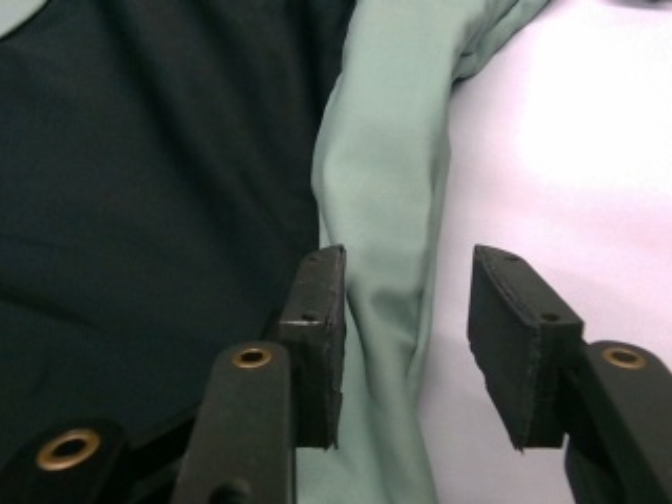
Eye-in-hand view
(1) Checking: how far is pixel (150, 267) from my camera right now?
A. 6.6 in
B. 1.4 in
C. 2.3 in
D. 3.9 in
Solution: A.
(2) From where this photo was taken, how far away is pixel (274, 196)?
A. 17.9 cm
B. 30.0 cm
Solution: A.
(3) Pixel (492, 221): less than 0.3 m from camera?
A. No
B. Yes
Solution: B.
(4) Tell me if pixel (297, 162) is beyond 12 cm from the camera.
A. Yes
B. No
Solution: A.
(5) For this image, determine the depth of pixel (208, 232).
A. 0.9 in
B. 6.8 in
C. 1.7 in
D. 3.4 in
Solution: B.
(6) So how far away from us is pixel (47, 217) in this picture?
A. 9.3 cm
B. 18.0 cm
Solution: B.
